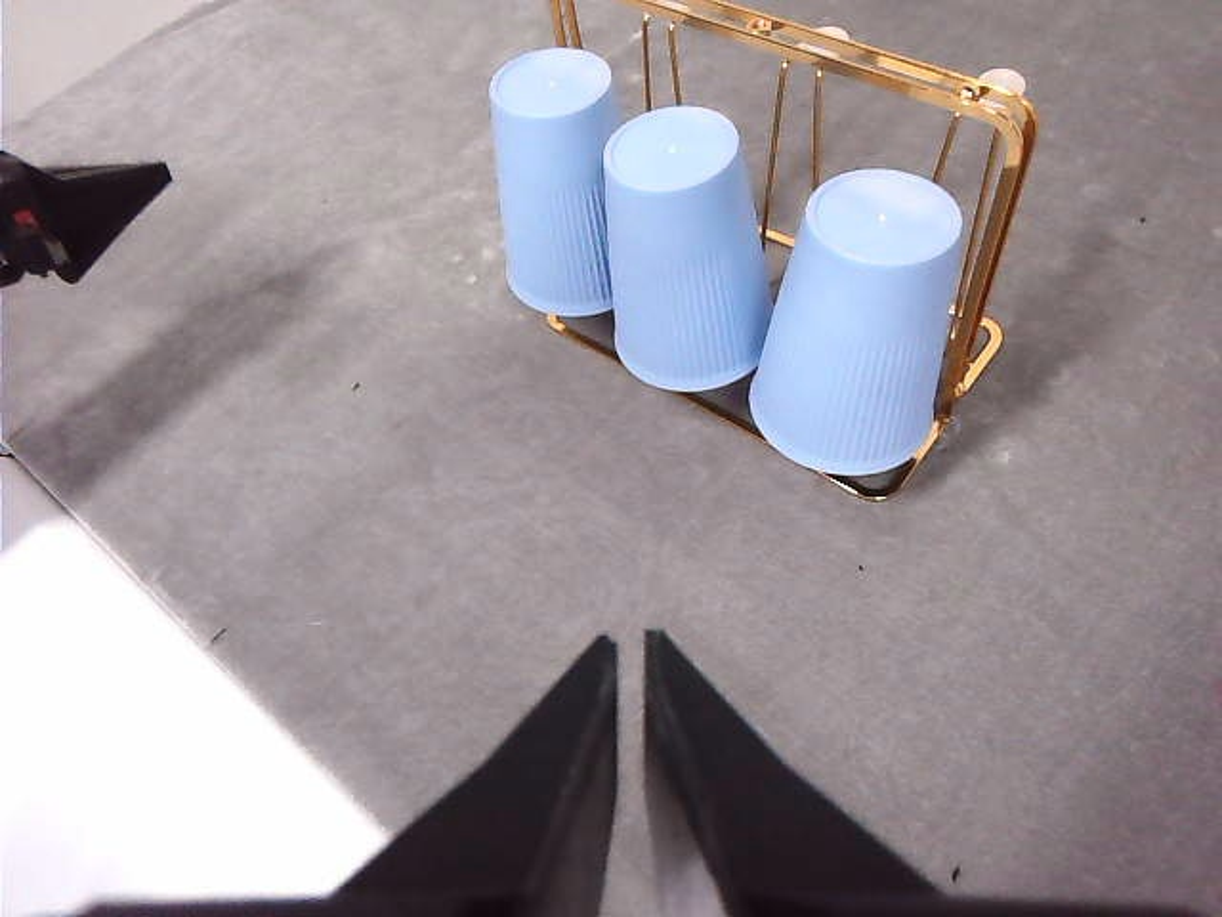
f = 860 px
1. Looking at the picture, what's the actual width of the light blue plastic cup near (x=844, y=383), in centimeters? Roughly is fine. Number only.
7
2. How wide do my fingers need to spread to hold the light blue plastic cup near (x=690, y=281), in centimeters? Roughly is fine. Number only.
6
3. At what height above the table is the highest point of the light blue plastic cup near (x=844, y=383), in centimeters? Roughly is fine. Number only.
15
